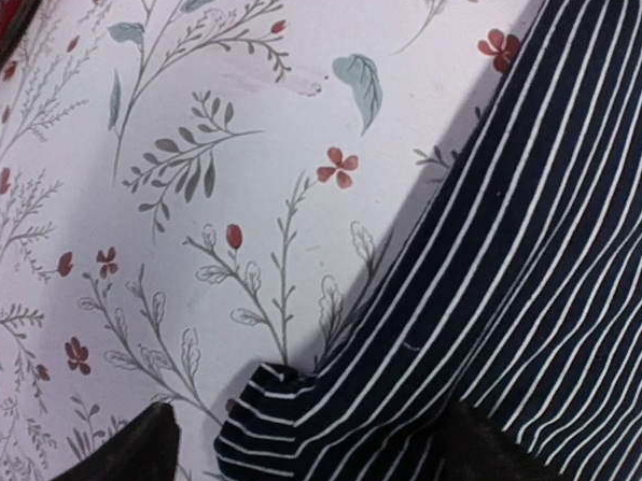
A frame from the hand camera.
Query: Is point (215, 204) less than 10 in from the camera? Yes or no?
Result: yes
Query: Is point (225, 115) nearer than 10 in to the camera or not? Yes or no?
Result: yes
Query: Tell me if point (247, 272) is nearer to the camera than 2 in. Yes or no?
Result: no
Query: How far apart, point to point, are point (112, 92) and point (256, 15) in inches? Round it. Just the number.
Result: 3
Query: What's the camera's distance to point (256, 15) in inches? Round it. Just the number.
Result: 5
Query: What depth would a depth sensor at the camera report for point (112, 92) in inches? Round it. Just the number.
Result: 5
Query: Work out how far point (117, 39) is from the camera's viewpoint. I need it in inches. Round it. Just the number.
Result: 5
